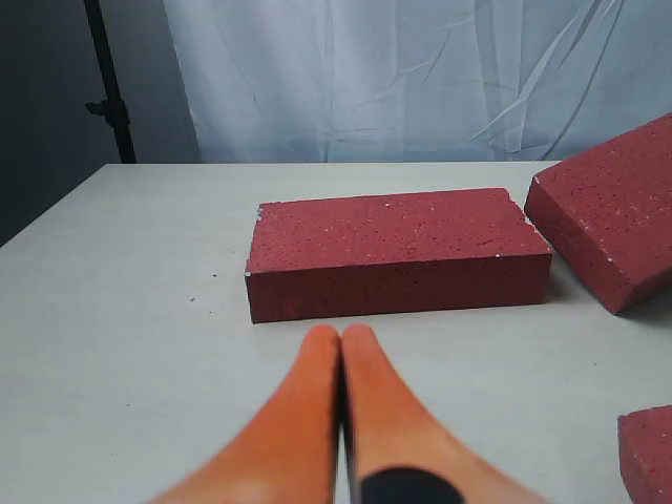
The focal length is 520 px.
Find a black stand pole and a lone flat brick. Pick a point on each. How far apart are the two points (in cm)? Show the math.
Black stand pole: at (110, 85), depth ≈ 73.3 cm
Lone flat brick: at (394, 253), depth ≈ 40.4 cm
Offset in the image plane ≈ 42.3 cm
Depth offset = 73.3 - 40.4 = 32.9 cm
Total distance = √(offset in the image plane² + depth offset²) = √(42.3² + 32.9²) = 53.6 cm
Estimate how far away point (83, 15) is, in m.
0.702
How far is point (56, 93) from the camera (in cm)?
76.6
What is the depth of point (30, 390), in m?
0.368
